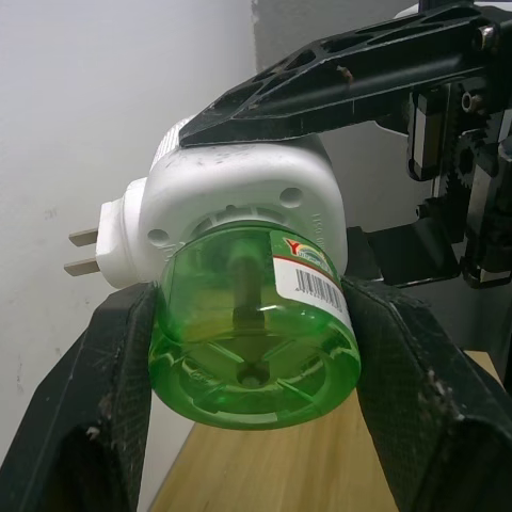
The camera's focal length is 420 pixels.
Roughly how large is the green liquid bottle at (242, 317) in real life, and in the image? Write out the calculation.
Real size ≈ 4.3 cm
Opposite edges: (220, 227), (270, 428)
Apparent size = √((270 - 220)² + (428 - 227)²) = 207 px
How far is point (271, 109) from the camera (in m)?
0.09
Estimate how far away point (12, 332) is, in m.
0.23
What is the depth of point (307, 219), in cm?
9.9
